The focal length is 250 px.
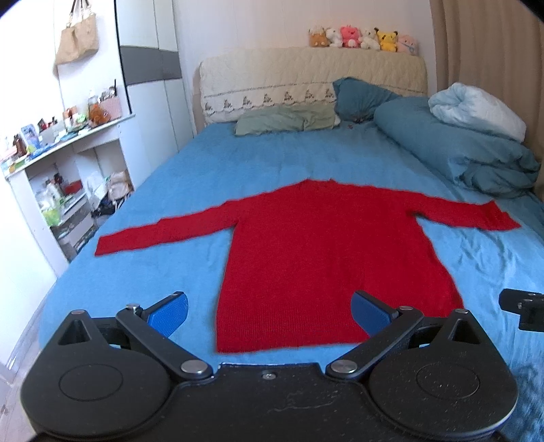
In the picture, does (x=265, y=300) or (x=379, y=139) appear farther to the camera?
(x=379, y=139)

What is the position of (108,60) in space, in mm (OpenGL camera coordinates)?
(-768, 841, -803)

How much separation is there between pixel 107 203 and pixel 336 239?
118.2cm

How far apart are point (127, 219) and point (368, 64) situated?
5.595 feet

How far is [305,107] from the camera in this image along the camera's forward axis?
1448 millimetres

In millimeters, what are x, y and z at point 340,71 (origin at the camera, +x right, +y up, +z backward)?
(475, 1122, -1415)

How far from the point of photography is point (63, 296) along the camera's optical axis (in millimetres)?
439

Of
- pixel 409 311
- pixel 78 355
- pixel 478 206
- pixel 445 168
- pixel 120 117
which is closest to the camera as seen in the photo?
pixel 78 355

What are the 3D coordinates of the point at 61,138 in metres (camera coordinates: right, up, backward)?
(-0.959, 0.455, -0.809)

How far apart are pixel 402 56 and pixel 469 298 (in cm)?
173.2

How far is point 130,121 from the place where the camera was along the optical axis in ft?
3.37

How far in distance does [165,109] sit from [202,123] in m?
0.52

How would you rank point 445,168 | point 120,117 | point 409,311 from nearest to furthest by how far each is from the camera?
point 409,311, point 445,168, point 120,117

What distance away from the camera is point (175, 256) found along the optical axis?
0.54 metres

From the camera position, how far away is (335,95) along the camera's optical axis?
1.51m

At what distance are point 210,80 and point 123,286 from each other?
66.10 inches

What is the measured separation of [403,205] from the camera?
0.60 m

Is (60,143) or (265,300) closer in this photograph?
(265,300)

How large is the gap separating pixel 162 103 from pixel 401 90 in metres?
1.61

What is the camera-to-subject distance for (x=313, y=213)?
616 mm

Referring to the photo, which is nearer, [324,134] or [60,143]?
[60,143]

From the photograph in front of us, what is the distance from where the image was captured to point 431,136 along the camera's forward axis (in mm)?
745

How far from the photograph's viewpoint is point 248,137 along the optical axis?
4.321ft
